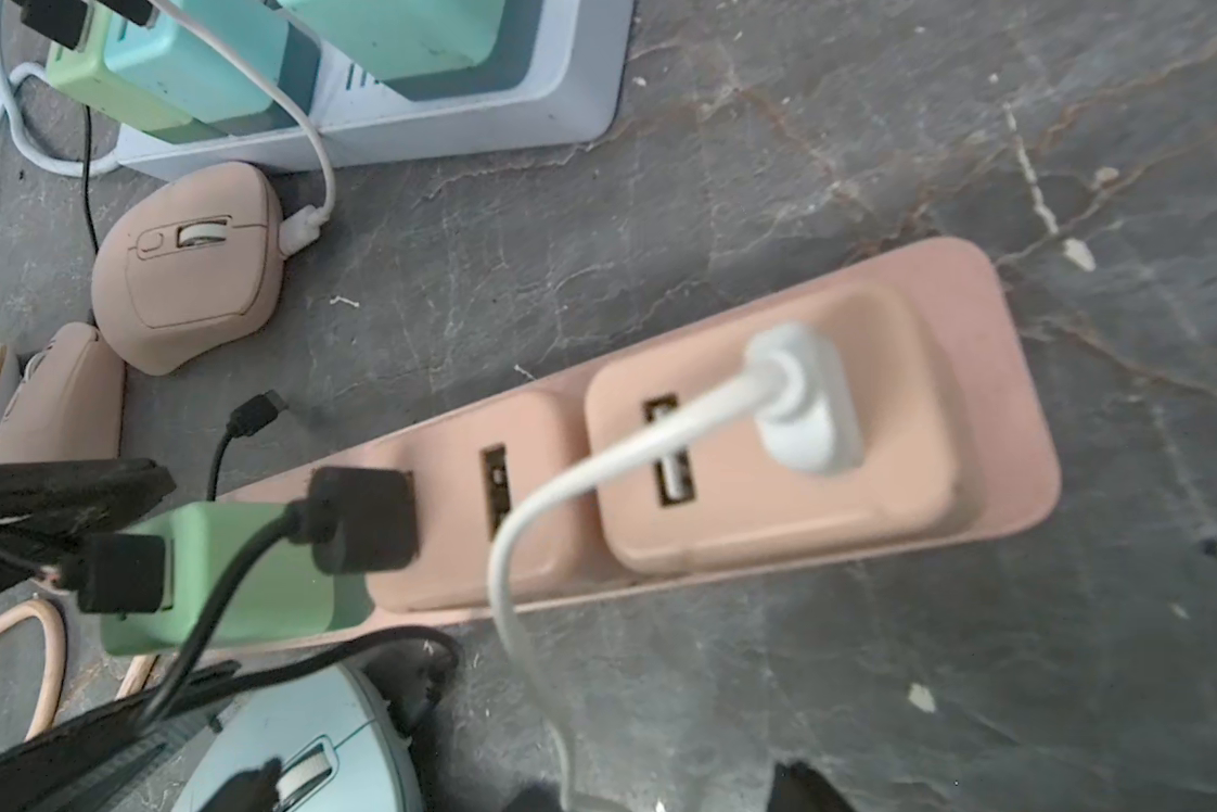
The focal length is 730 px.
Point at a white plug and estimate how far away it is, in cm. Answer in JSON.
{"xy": [810, 429], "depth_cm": 6.5}
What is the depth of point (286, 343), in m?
0.26
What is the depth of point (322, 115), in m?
0.22
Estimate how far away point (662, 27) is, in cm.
18.6
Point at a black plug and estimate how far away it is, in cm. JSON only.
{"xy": [355, 510], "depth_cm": 10.0}
